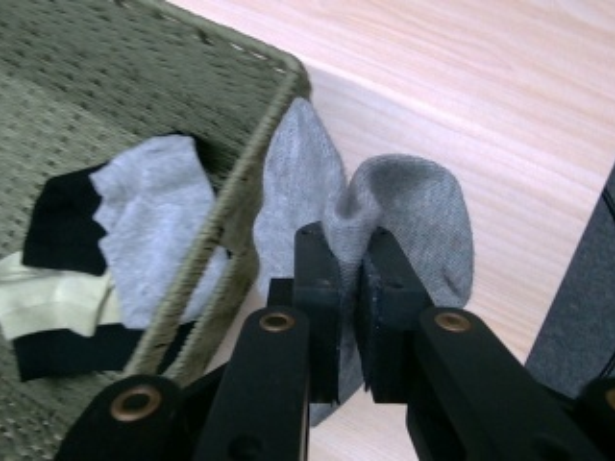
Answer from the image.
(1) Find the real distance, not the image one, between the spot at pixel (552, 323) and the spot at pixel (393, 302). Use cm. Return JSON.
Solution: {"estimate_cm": 98.6}
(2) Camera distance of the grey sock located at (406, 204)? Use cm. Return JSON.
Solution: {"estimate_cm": 12.8}
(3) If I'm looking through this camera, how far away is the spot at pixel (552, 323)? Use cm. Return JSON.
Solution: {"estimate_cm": 89.9}
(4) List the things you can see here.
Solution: Socks, a woven basket, a black gripper, a wooden surface
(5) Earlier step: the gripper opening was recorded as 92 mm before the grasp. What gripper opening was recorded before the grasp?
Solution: The recorded gripper opening was 92 mm.
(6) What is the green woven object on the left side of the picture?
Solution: It is a basket.
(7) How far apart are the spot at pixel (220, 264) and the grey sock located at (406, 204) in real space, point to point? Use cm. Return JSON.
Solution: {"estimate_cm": 14.9}
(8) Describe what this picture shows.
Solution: A black gripper holds a grey sock over a pale wooden surface, beside a green woven basket with more socks in it.
